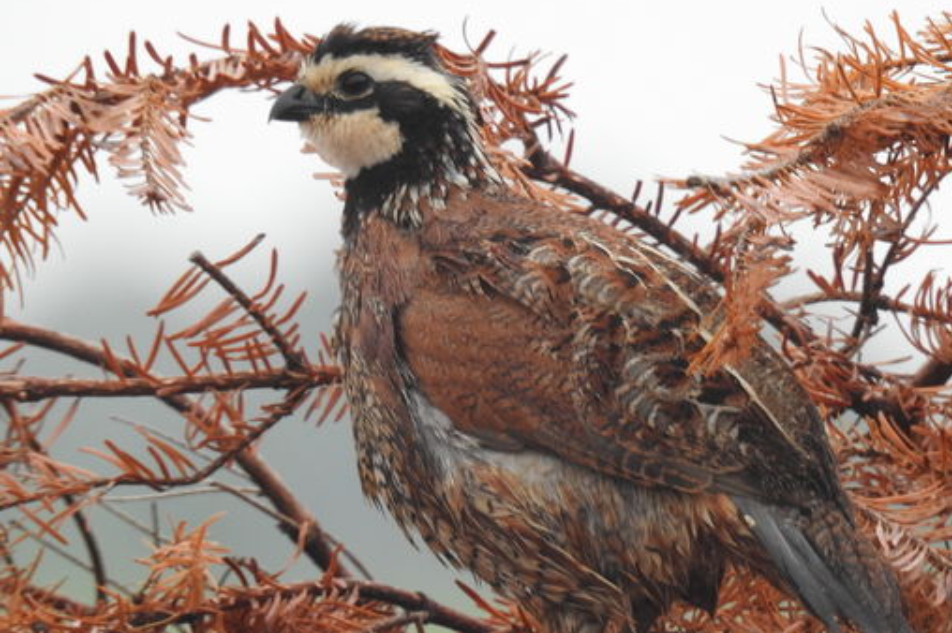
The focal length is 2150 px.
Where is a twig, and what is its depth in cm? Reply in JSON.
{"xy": [253, 313], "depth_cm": 55.7}
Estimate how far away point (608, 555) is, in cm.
56.2
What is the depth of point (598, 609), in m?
0.564
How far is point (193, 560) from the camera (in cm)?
53.1
